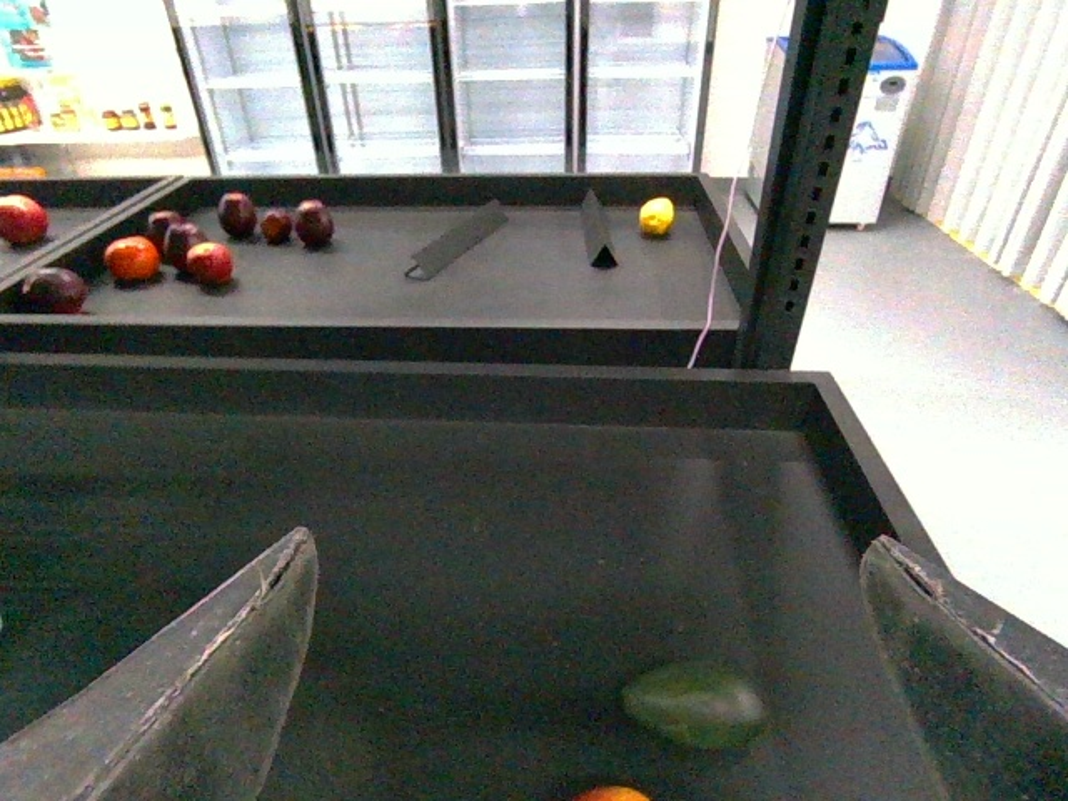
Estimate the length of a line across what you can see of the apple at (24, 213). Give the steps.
Real size ~ 10.0 cm
Endpoints: (24, 196), (24, 244)
Size in pixels = 244 - 196 = 48 px
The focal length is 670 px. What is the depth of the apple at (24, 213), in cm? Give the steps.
Distance from the camera = focal length * real size / size in pixels = 670 * 10.0 / 48 = 139.6 cm
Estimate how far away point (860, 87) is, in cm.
60.9
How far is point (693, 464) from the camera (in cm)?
74.9
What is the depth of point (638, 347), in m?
0.869
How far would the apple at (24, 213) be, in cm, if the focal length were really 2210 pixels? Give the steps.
Distance from the camera = focal length * real size / size in pixels = 2210 * 10.0 / 48 = 460.4 cm
